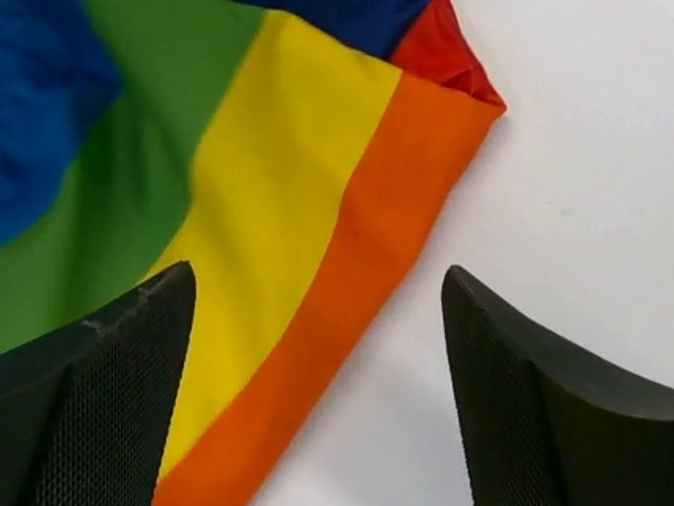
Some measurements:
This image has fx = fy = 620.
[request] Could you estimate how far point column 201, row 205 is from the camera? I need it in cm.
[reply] Roughly 27.2 centimetres.
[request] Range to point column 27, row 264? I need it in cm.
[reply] It's 26.5 centimetres away.
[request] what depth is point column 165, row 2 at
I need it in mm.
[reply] Looks like 256 millimetres.
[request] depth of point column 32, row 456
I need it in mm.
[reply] Looks like 77 millimetres.
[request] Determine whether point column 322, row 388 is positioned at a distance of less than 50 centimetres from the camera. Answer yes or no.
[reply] Yes.
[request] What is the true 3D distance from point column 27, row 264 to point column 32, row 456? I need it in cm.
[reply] Approximately 21.2 centimetres.
